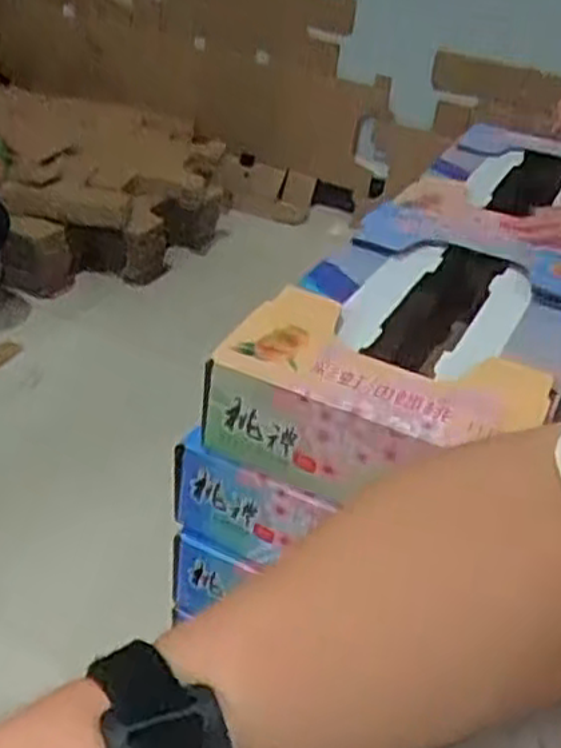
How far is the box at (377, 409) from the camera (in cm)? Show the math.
Edges: (239, 323), (540, 425)
Actual size ≈ 25.9 cm
Size in the image = sqrt((540 - 239)^2 + (425 - 323)^2) = 318 px
Focal length ≈ 870 px
Depth = focal length * actual size / size in the image = 870 * 25.9 / 318 = 70.9 cm
